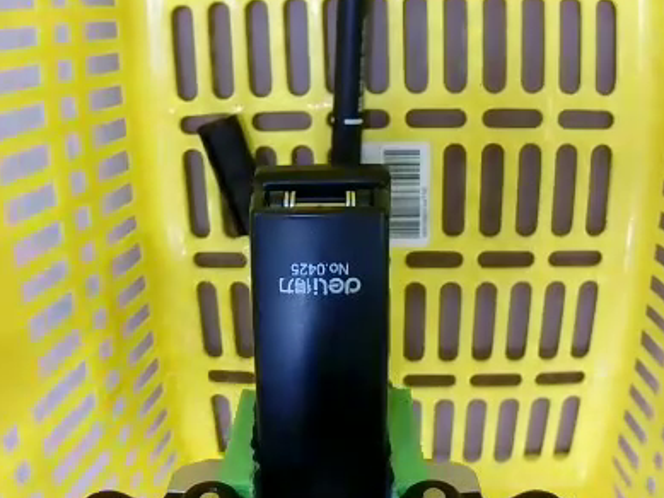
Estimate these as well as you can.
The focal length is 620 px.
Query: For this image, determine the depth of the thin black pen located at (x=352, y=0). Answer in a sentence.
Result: The depth of the thin black pen located at (x=352, y=0) is 7.7 inches.
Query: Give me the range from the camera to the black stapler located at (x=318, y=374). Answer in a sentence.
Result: From the viewpoint of this photo, the black stapler located at (x=318, y=374) is 4.8 inches away.
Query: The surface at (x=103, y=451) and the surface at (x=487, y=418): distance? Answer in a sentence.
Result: The distance of the surface at (x=103, y=451) from the surface at (x=487, y=418) is about 6.2 inches.
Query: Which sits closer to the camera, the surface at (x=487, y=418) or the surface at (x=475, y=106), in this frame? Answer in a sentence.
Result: Between the surface at (x=475, y=106) and the surface at (x=487, y=418), the nearer to the camera turns out to be the surface at (x=475, y=106).
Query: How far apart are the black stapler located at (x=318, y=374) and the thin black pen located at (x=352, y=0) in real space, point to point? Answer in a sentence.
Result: Between the black stapler located at (x=318, y=374) and the thin black pen located at (x=352, y=0), the distance is 5.1 inches.
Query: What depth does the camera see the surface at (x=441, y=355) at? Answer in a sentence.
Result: The range from the camera to the surface at (x=441, y=355) is 9.7 inches.
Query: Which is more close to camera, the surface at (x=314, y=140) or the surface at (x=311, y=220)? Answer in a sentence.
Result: Looking at the surface at (x=314, y=140) and the surface at (x=311, y=220), the camera sits closer to the surface at (x=311, y=220).
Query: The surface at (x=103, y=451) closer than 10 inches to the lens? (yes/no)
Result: yes
